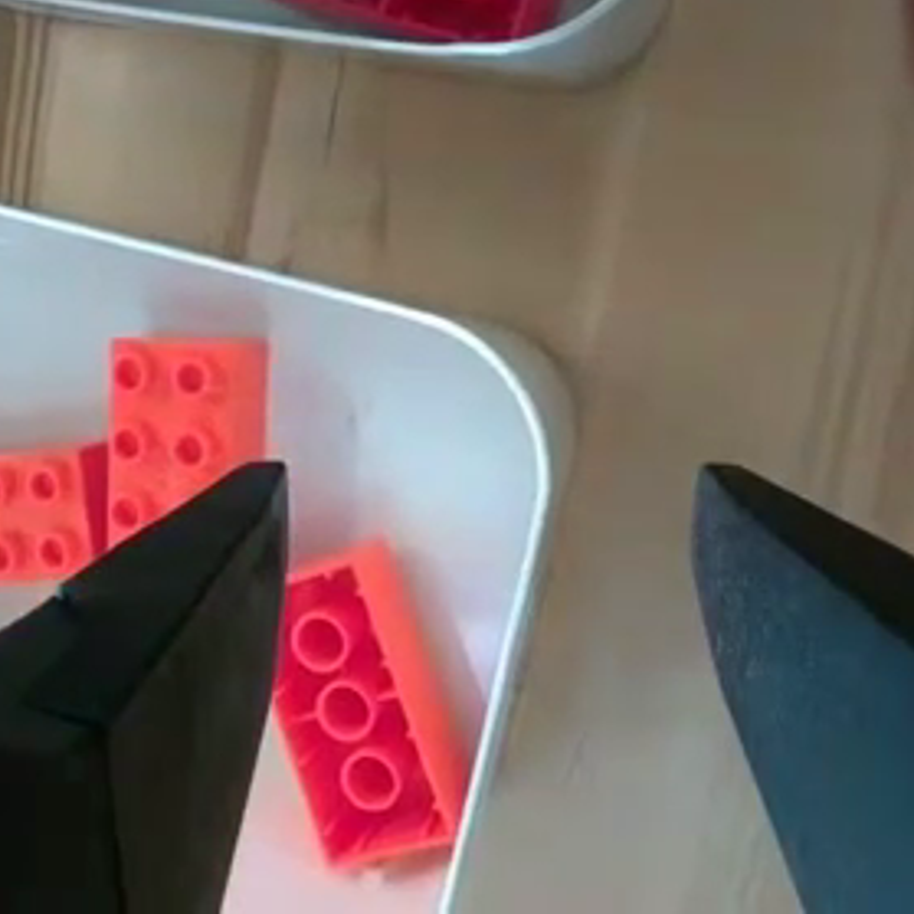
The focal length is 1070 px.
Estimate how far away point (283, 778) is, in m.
0.259
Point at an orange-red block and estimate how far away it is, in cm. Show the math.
Position in the image: (378, 755)
Endpoints: (286, 737), (437, 684)
Size in pixels = √((437 − 286)² + (737 − 684)²) = 160 px
Real size ≈ 3.6 cm
Depth = focal length × real size ÷ size in pixels = 1070 × 3.6 ÷ 160 = 24.1 cm
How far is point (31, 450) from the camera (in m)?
0.255
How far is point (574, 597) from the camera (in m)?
0.238
